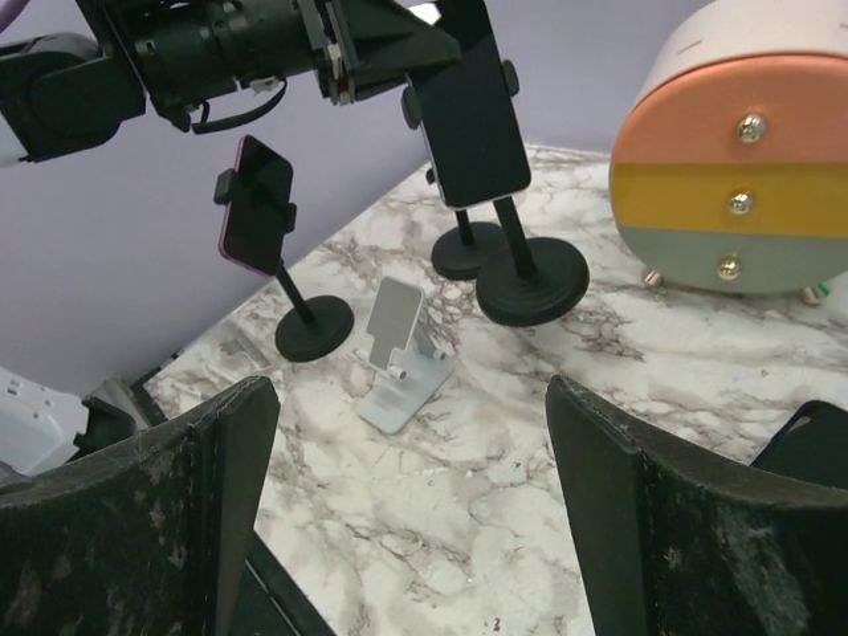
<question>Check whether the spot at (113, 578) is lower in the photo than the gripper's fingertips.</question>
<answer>yes</answer>
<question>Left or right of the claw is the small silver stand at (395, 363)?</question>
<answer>left</answer>
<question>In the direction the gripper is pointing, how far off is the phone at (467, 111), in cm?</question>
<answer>about 27.4 cm</answer>
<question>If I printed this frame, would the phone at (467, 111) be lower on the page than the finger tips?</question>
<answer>no</answer>
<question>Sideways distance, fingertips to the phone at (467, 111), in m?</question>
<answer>right 0.035 m</answer>
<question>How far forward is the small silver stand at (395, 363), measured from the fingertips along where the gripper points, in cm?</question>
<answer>about 22.9 cm</answer>
